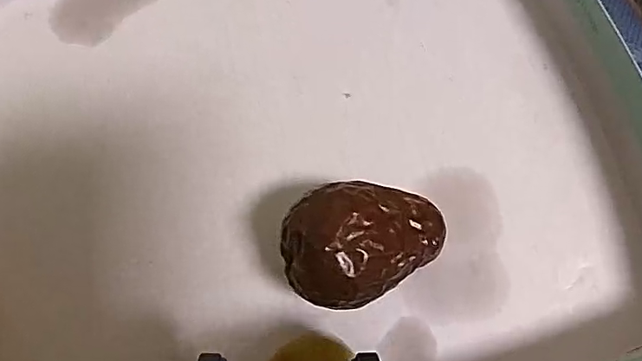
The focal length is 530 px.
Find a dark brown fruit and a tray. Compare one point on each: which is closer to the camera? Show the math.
Dark brown fruit: pixel (351, 237), depth ~ 13.3 cm
Tray: pixel (105, 116), depth ~ 19.4 cm
Depths: 13.3 < 19.4
Closer to the camera: dark brown fruit
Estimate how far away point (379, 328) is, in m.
0.153
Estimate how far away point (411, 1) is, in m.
0.185
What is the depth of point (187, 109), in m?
0.187
